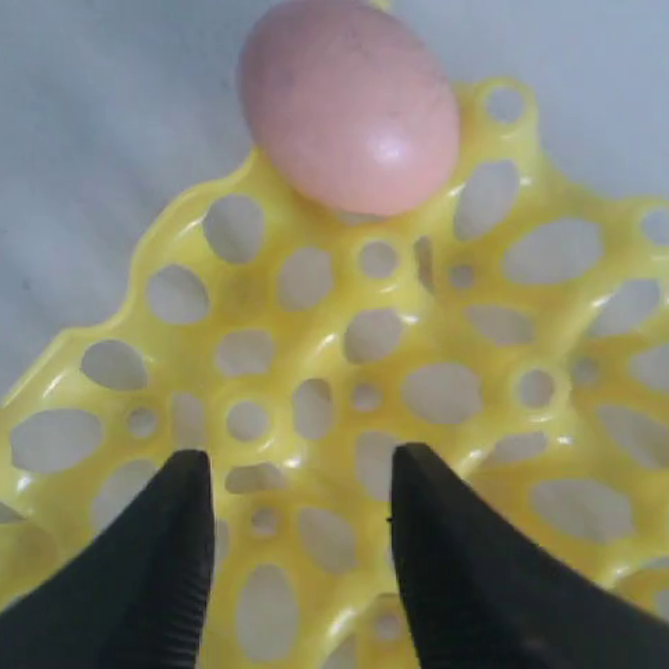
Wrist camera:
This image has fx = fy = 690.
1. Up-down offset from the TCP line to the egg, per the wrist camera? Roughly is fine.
up by 62 mm
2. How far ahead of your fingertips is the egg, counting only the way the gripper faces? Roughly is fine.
56 mm
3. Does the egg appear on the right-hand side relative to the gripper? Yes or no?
yes
